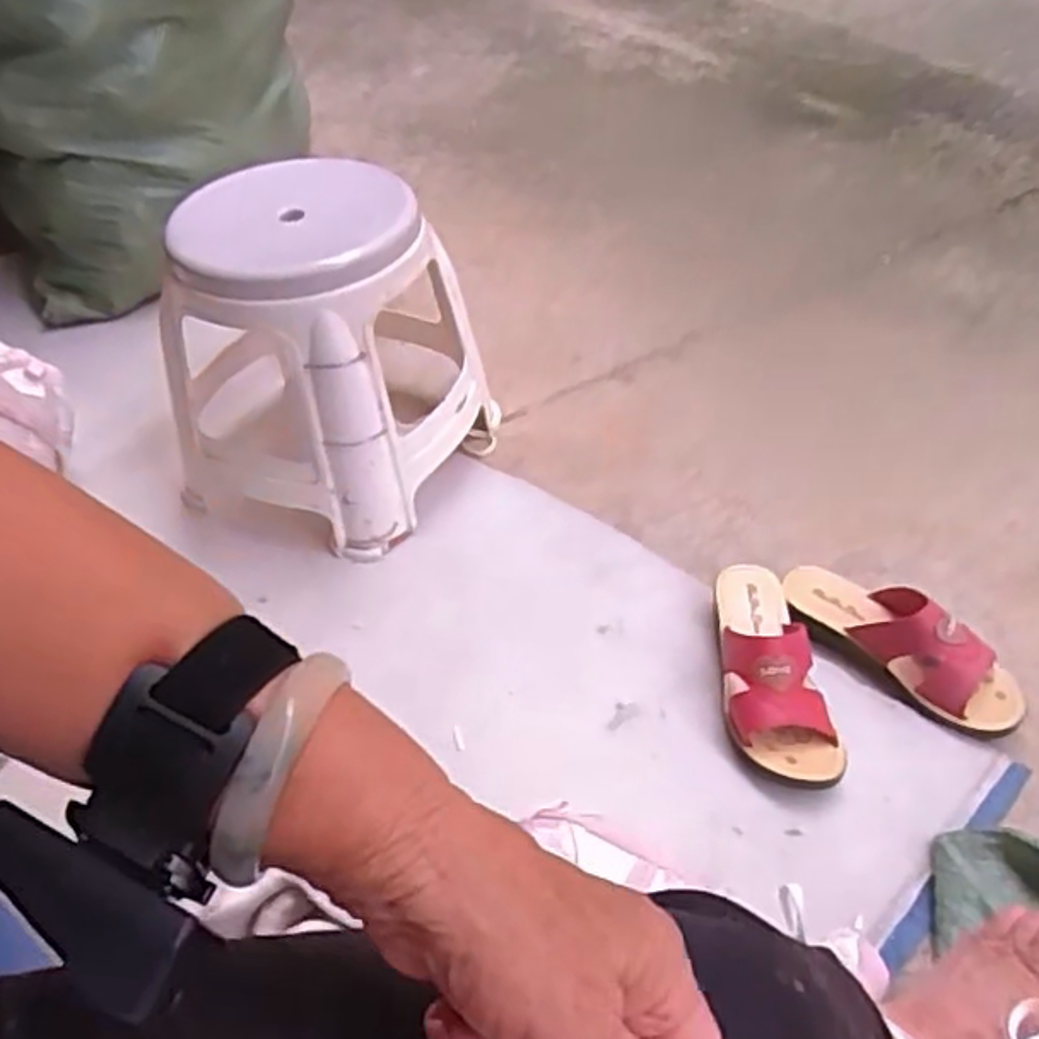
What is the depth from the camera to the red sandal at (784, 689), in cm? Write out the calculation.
Opposite edges: (731, 565), (801, 784)
True size across the view ≈ 20.1 cm
Size in the image = √((801 - 731)² + (784 - 565)²) = 230 px
Focal length ≈ 990 px
Distance from the camera = focal length · true size / size in the image = 990 · 20.1 / 230 = 86.5 cm
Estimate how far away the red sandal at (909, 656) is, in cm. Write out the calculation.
Opposite edges: (808, 565), (1019, 725)
True size across the view ≈ 23.7 cm
Size in the image = √((1019 - 808)² + (725 - 565)²) = 265 px
Distance from the camera = focal length · true size / size in the image = 990 · 23.7 / 265 = 88.5 cm
